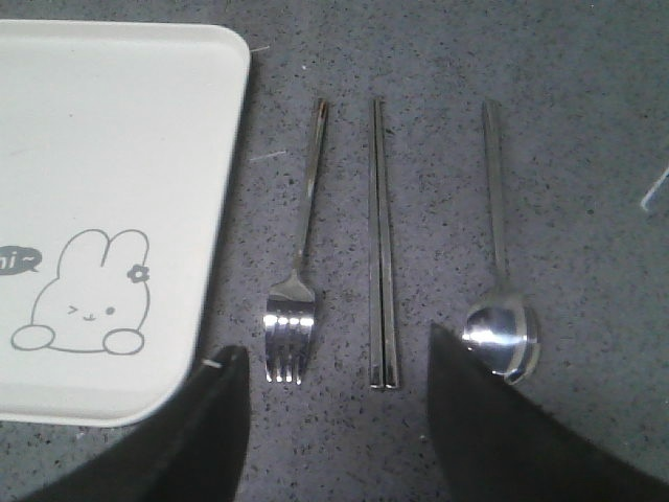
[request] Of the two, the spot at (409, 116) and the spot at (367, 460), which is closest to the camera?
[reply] the spot at (367, 460)
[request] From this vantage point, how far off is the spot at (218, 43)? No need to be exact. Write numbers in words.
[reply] thirty-six centimetres
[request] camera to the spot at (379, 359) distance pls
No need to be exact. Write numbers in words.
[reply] twenty-five centimetres
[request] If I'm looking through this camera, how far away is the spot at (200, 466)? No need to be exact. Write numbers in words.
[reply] eight centimetres
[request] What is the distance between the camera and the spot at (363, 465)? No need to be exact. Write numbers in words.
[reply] twenty-three centimetres
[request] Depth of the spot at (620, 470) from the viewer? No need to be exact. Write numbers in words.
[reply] seven centimetres
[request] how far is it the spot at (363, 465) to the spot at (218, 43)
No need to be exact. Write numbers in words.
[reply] twenty-nine centimetres
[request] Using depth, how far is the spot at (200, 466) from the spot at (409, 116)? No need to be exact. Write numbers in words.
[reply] twenty-nine centimetres
